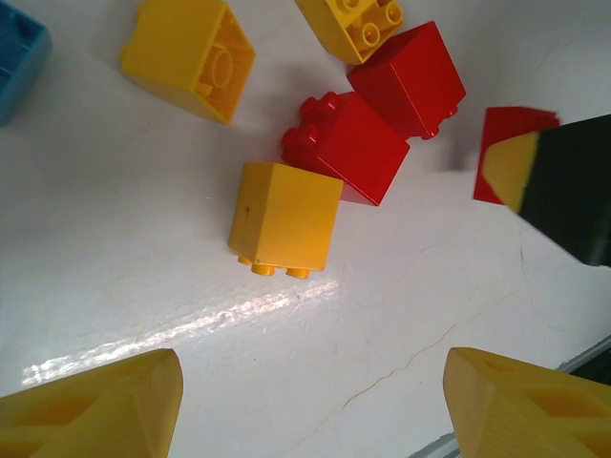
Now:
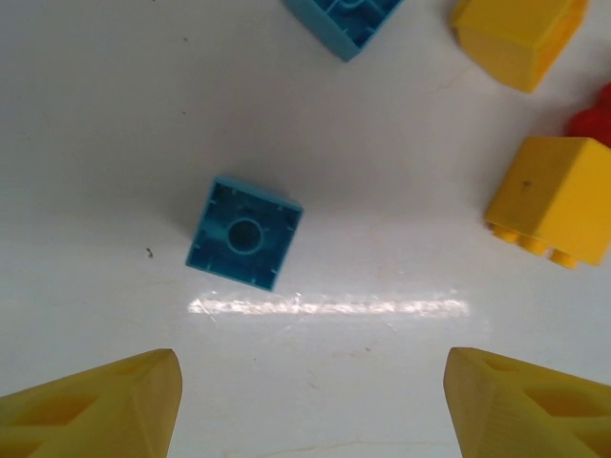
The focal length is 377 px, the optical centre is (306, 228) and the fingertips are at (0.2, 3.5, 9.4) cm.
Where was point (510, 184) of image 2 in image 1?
[239, 211]
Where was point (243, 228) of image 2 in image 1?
out of view
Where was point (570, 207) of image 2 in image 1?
[280, 227]
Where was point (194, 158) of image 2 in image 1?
out of view
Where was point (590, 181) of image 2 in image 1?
[289, 200]
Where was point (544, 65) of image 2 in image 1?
[230, 97]
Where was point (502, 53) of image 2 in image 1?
[176, 94]
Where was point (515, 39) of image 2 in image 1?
[171, 83]
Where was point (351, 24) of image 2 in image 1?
out of view
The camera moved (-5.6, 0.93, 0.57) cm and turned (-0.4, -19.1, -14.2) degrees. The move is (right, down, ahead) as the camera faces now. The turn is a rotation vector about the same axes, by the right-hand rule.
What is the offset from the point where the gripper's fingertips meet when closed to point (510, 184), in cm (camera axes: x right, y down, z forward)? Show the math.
In image 1: (239, 211)
Lens distortion: small
With the camera's turn undone = (239, 211) rotated by (0.4, 19.1, 14.2) degrees = (371, 208)
Parallax in x = 371 − 510 = -139 px
Pixels from centre = 371 − 306 = 65 px
Depth = (focal length × move right − pixels from centre × move ahead) / parallax = (377 × (-5.6) − 65 × 0.57) / (-139) = (-2111.2 − 37.05) / (-139) = -2148.25 / (-139) = 15.5 cm
Right of the camera = (x − centre x) × depth / focal length = (510 − 306) × 15.5 / 377 = 8.4 cm
Down from the camera = (y − centre y) × depth / focal length = (184 − 228) × 15.5 / 377 = -1.8 cm
From the fingertips = (right, down, depth) − fingertips = (8.4, -1.8, 15.5) − (0.2, 3.5, 9.4) = (8.2, -5.3, 6.1) cm
Between the fingers? no
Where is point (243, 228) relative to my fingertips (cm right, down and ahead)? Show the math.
In image 1: out of view, so can't triangulate
Depth by eye ≈ 12.8 cm
Right of the camera = (x − centre x) × depth / focal length = (243 − 306) × 12.8 / 377 = -2.1 cm
Down from the camera = (y − centre y) × depth / focal length = (228 − 228) × 12.8 / 377 = 0.0 cm
From the fingertips = (right, down, depth) − fingertips = (-2.1, 0.0, 12.8) − (0.2, 3.5, 9.4) = (-2.3, -3.5, 3.4) cm
Between the fingers? no
